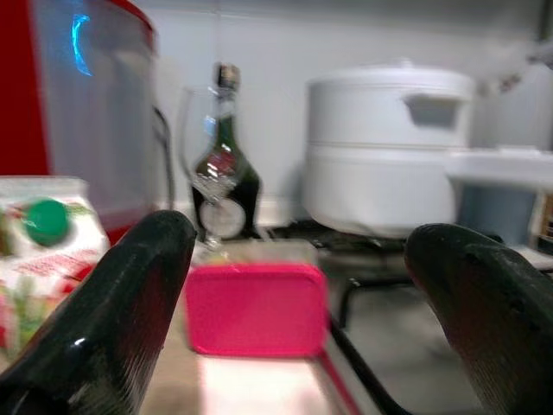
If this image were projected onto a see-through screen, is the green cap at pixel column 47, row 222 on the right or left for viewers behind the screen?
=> right
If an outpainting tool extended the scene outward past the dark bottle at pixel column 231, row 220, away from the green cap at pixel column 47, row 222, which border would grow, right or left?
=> right
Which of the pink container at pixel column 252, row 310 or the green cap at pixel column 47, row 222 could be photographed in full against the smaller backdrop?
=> the green cap
